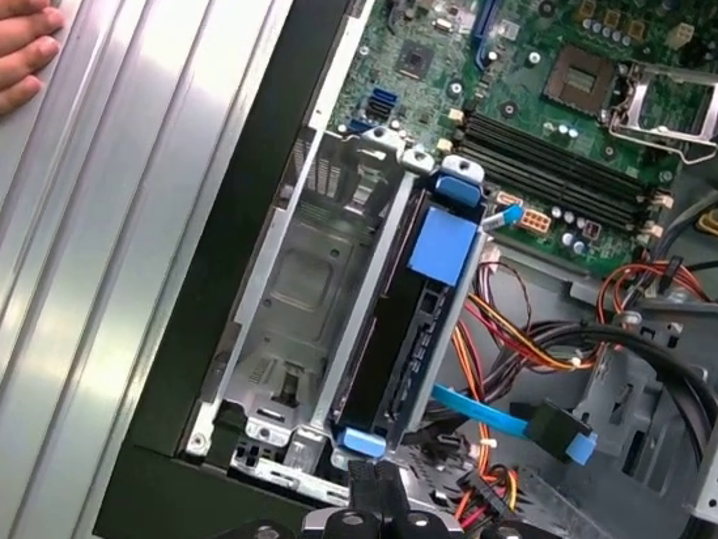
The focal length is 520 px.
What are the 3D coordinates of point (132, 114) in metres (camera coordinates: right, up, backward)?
(-0.156, 0.107, -0.352)

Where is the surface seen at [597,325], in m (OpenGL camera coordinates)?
(0.142, -0.033, -0.311)

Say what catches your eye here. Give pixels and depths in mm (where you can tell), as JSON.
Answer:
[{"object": "loose blue data cable", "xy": [513, 421]}, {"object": "disk", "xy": [415, 330], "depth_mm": 207}]

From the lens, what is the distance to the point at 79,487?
34.1cm

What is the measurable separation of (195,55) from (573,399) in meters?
0.357

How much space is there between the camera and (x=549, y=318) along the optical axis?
0.365m

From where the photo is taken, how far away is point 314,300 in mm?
354

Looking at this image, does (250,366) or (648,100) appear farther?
(648,100)

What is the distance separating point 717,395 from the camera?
0.251 meters

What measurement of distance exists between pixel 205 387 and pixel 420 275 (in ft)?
0.304

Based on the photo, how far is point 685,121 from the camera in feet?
1.197

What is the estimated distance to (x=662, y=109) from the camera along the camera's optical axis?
365mm

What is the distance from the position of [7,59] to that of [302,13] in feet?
0.808

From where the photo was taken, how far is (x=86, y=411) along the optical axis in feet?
1.125

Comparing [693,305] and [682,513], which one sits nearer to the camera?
[682,513]

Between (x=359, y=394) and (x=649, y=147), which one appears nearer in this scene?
(x=359, y=394)

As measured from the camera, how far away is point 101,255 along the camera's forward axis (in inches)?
13.67

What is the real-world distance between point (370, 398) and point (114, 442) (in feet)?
0.760
